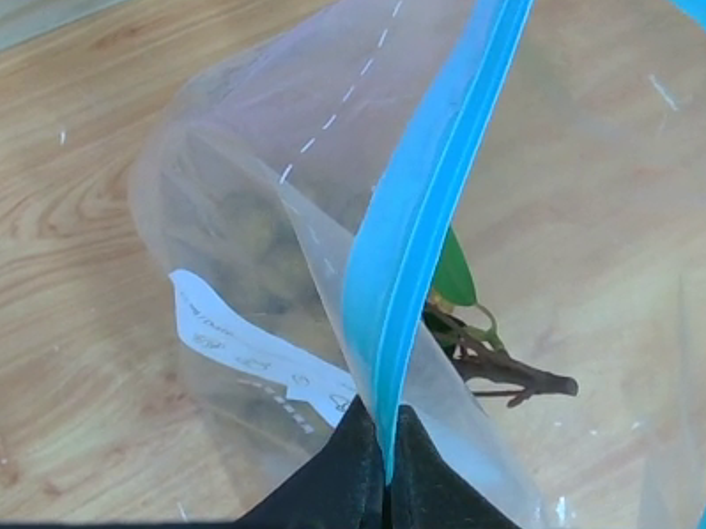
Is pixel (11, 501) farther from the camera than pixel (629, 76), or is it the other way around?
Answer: Pixel (629, 76).
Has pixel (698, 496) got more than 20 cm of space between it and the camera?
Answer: Yes.
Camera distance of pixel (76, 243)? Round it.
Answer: 35 cm.
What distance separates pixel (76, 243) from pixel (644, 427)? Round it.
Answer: 31 cm.
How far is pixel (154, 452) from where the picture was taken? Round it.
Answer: 34 cm.
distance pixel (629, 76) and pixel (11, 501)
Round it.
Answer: 39 cm.
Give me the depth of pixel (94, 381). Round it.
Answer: 34 cm.
